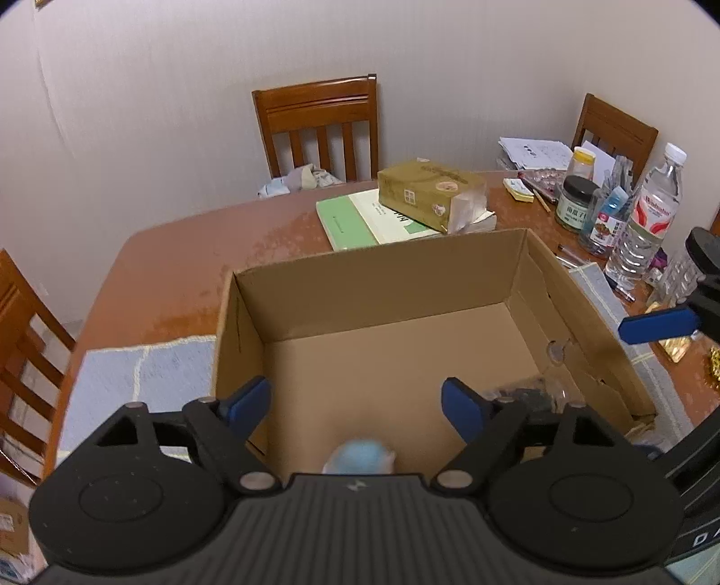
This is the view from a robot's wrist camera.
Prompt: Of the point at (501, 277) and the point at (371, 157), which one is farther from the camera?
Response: The point at (371, 157)

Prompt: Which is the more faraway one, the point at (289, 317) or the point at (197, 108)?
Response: The point at (197, 108)

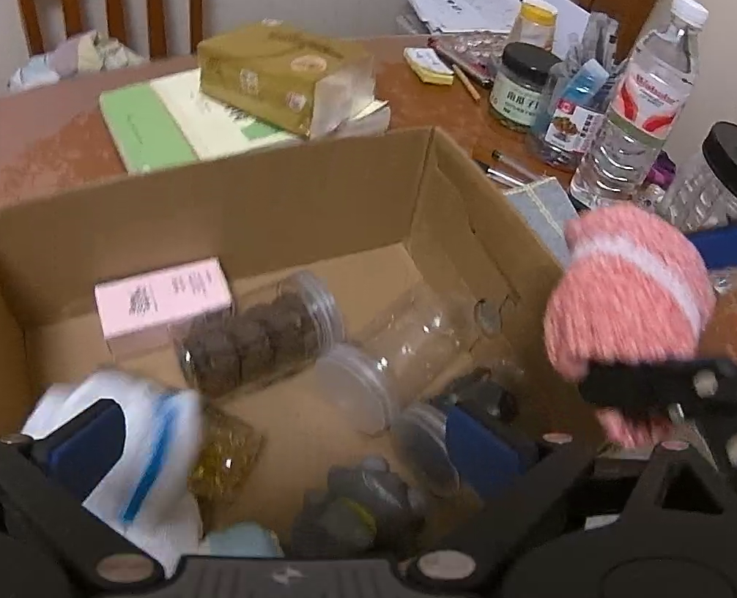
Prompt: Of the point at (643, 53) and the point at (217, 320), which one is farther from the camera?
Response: The point at (643, 53)

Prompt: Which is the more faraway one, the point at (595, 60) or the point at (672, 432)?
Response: The point at (595, 60)

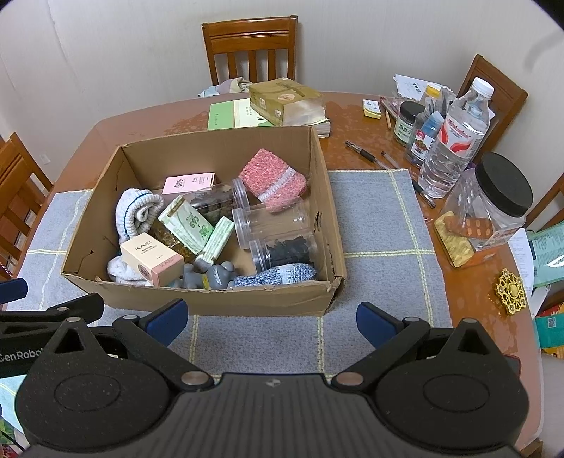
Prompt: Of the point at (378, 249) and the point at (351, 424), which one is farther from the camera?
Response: The point at (378, 249)

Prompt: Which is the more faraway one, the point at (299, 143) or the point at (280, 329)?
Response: The point at (299, 143)

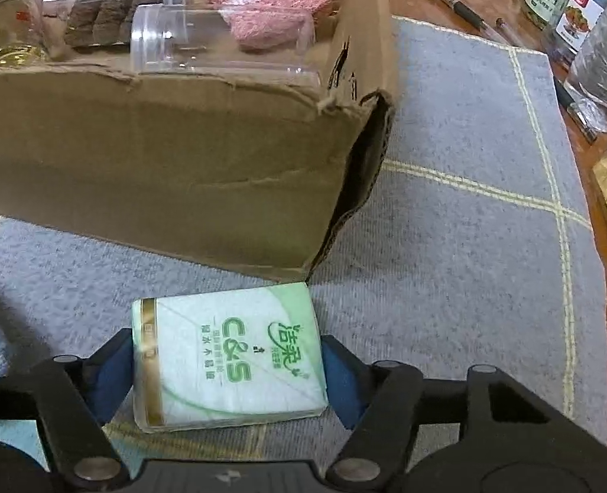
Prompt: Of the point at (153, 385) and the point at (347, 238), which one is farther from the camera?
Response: The point at (347, 238)

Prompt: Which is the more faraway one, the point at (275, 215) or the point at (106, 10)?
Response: The point at (106, 10)

